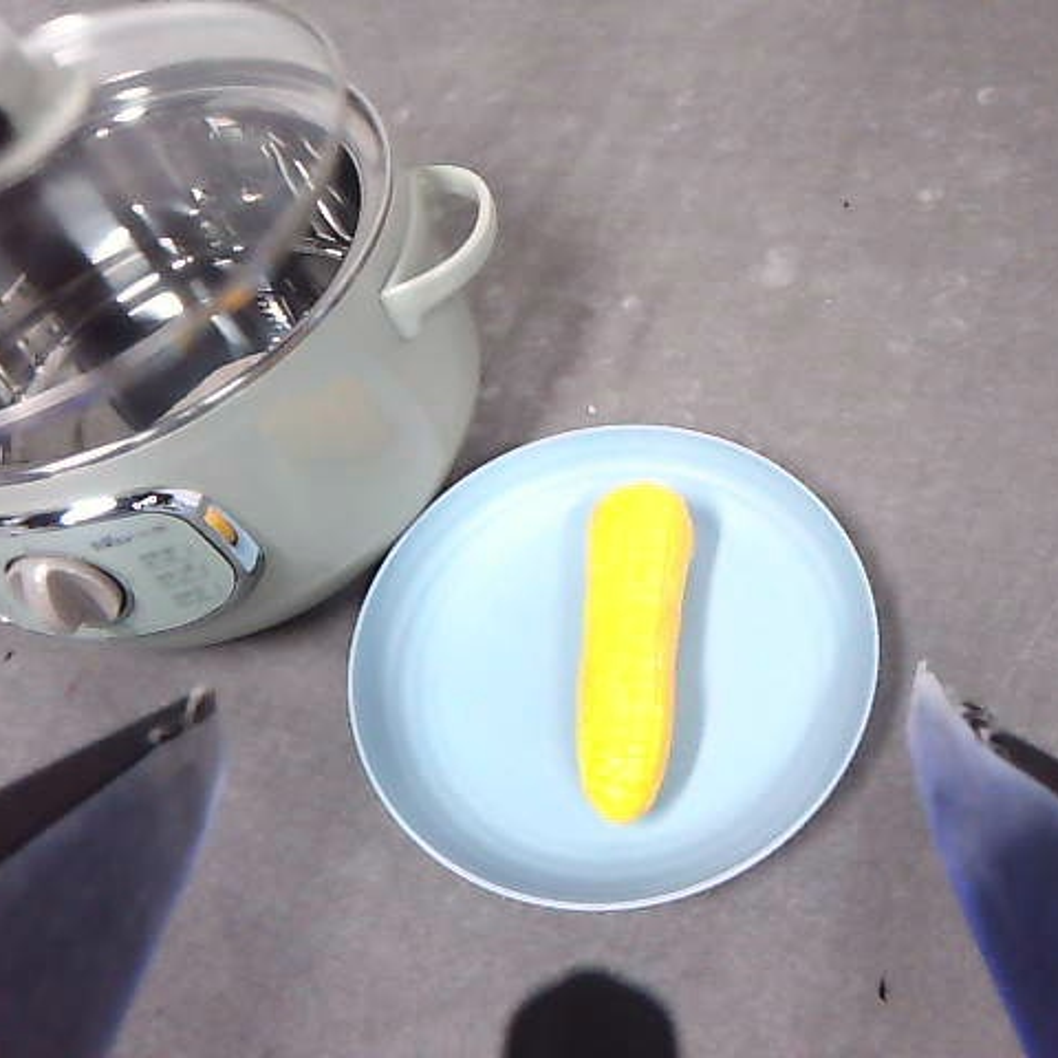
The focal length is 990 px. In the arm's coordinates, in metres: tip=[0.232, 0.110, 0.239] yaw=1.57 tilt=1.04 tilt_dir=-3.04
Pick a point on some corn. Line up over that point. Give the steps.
Corn: pixel (638, 530)
Spot straight below the gripper: (689, 1055)
Gap right in the image: about -0.004 m
Gap up in the image: about 0.170 m
Image right, in the arm's axes = (cos(yaw), sin(yaw)) = (cos(1.57), sin(1.57)) = (0.001, 1.000)
Image up, in the arm's axes = (-sin(yaw), cos(yaw)) = (-1.000, 0.001)
Move = gap right * image right + gap up * image up = -0.004 * (0.001, 1.000) + 0.170 * (-1.000, 0.001) = (-0.170, -0.004) m
Target = tip + move = (0.232, 0.110) + (-0.170, -0.004) = (0.062, 0.106) m
Length of the move = sqrt((-0.170)^2 + (-0.004)^2) = 0.170 m
Lined up before moving (within 0.02 m)? 0.170 >= 0.02, so no
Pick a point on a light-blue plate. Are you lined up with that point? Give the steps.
Light-blue plate: pixel (466, 640)
Spot straight below the gripper: (689, 1055)
Gap right in the image: about -0.079 m
Gap up in the image: about 0.152 m
Image right, in the arm's axes = (cos(yaw), sin(yaw)) = (cos(1.57), sin(1.57)) = (0.001, 1.000)
Image up, in the arm's axes = (-sin(yaw), cos(yaw)) = (-1.000, 0.001)
Move = gap right * image right + gap up * image up = -0.079 * (0.001, 1.000) + 0.152 * (-1.000, 0.001) = (-0.152, -0.079) m
Target = tip + move = (0.232, 0.110) + (-0.152, -0.079) = (0.080, 0.031) m
Length of the move = sqrt((-0.152)^2 + (-0.079)^2) = 0.171 m
Lined up (within 0.02 m)? 0.171 >= 0.02, so no
